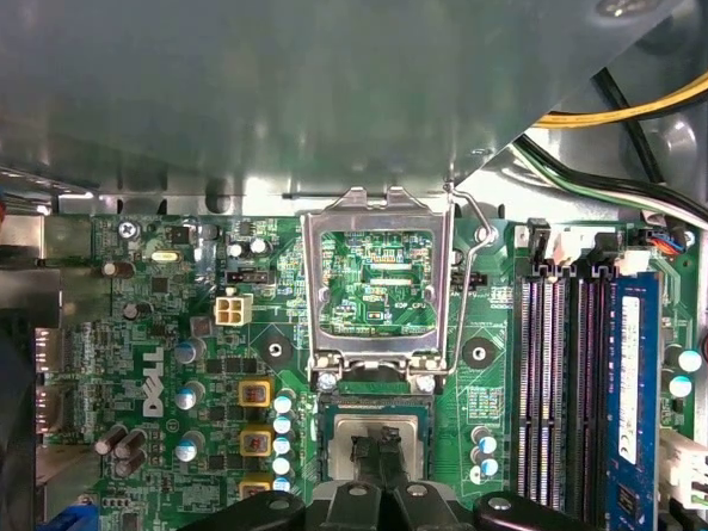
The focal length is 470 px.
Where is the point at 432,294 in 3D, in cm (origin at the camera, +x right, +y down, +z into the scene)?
(2.7, 1.0, 16.2)

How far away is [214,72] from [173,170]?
76 millimetres

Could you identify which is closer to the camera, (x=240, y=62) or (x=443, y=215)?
(x=240, y=62)

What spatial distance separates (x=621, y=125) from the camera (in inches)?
7.19

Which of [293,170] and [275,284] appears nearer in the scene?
[293,170]

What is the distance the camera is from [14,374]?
0.393 ft

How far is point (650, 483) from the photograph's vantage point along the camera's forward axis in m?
0.142

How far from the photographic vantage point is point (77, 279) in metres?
0.155

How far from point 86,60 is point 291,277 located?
11.9 centimetres

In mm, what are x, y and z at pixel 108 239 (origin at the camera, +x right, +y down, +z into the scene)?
(-93, -10, 176)

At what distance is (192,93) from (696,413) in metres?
0.205

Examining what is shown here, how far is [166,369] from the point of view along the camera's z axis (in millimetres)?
176

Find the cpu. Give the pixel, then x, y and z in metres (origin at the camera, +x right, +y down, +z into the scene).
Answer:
(352, 438), at (0.000, 0.062, 0.168)

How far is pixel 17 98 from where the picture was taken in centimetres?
7.5

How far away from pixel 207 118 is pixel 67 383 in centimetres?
14.1

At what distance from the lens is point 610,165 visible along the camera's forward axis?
0.182m

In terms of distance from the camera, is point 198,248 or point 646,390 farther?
point 198,248

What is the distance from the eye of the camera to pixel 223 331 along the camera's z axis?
17.5cm
